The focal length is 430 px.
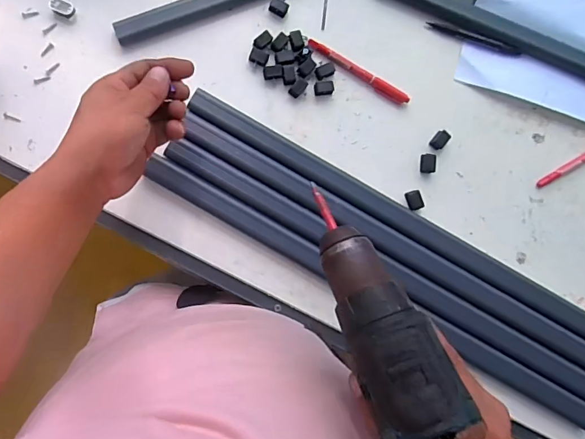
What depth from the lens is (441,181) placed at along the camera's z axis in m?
0.533

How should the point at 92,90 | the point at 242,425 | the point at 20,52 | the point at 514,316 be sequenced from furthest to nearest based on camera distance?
the point at 514,316 > the point at 20,52 > the point at 92,90 > the point at 242,425

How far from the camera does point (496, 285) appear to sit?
539mm

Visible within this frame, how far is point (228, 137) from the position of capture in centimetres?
49.0

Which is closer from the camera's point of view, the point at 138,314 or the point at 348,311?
the point at 348,311

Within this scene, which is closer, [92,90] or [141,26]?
[92,90]

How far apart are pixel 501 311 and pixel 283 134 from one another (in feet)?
1.059

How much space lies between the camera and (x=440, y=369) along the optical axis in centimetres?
26.7

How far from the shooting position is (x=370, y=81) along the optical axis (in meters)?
0.517

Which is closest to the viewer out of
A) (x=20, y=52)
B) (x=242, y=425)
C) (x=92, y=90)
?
(x=242, y=425)

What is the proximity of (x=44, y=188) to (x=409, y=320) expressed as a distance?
0.267 metres

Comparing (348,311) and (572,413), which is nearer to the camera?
(348,311)

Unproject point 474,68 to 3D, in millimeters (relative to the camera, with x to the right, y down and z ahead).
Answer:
(222, -188, 539)

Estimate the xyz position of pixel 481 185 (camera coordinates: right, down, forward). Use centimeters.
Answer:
(22.4, -4.5, 54.6)

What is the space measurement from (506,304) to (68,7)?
0.612 m

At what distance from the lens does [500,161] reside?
21.74 inches

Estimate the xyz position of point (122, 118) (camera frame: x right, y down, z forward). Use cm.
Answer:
(-13.6, -8.0, 32.3)

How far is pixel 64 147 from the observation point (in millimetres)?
310

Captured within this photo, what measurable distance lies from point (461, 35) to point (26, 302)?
0.550 meters

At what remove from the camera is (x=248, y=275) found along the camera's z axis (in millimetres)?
508

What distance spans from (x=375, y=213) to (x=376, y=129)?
10.1 centimetres

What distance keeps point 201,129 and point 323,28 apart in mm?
195

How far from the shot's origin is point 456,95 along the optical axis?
53.8cm
